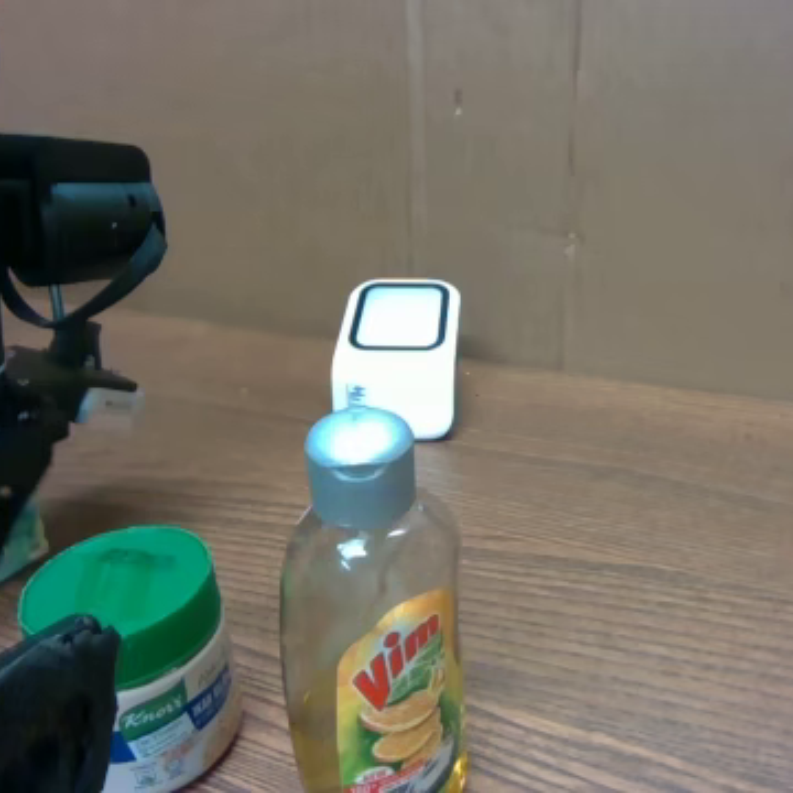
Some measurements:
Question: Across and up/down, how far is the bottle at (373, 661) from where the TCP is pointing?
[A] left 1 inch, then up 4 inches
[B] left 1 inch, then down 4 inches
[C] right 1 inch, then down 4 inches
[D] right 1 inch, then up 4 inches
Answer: [B] left 1 inch, then down 4 inches

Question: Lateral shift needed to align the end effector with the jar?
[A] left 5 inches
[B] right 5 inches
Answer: [A] left 5 inches

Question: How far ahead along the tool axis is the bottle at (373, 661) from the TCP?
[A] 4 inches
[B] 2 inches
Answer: [A] 4 inches

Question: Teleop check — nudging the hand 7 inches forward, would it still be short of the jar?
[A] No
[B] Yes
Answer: [A] No

